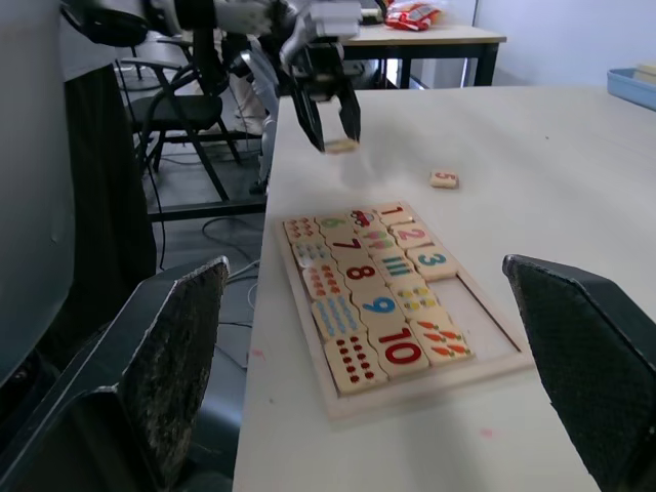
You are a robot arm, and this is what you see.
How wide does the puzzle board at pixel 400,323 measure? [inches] Around 5.0 inches.
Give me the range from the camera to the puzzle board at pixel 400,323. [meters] Around 0.251 meters.
